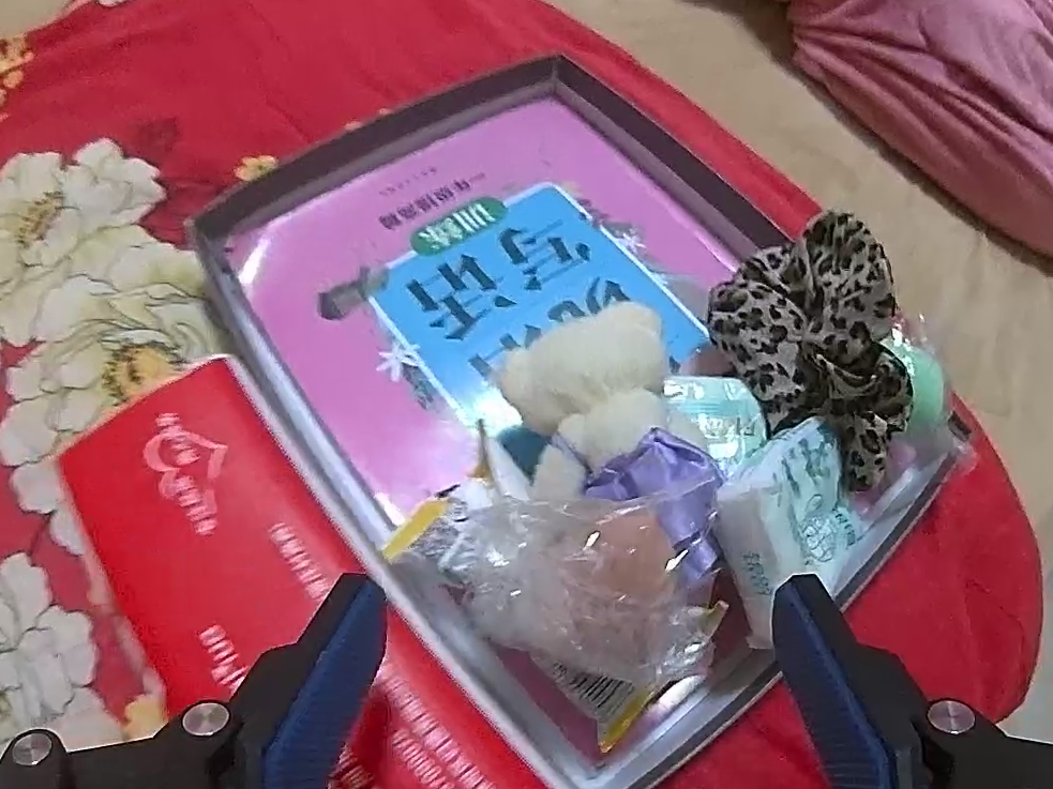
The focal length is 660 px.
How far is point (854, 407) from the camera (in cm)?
23.9
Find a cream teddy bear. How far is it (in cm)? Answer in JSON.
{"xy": [588, 384], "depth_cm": 22.4}
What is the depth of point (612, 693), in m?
0.203
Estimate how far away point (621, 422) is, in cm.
21.7
